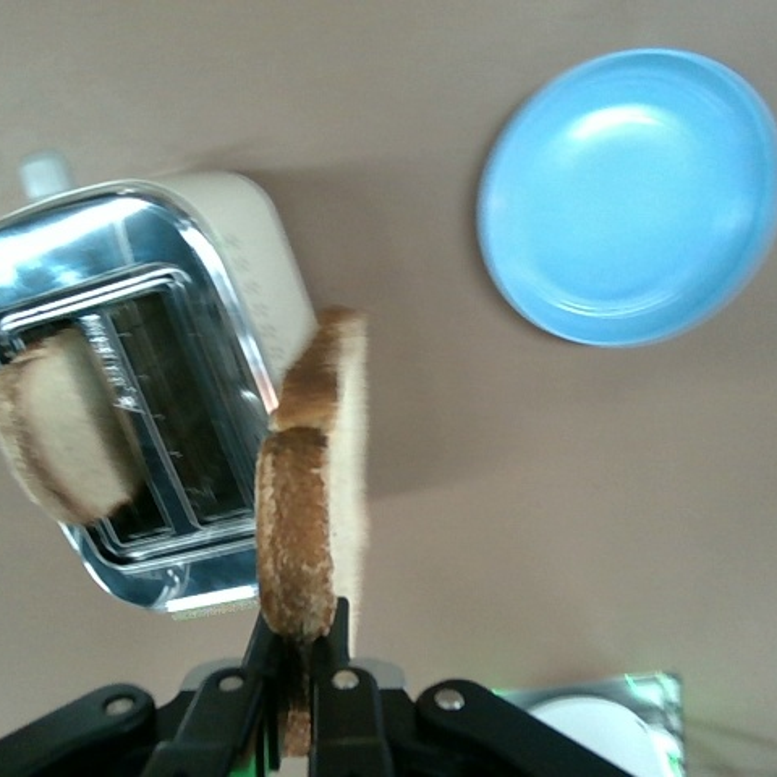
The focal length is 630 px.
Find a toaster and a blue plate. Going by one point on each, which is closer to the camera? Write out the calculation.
Toaster: pixel (172, 271), depth ~ 31.0 cm
Blue plate: pixel (633, 186), depth ~ 44.1 cm
Compare the depths: 31.0 < 44.1
Answer: toaster
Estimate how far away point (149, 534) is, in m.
0.372
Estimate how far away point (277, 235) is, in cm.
44.3
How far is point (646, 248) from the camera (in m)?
0.455
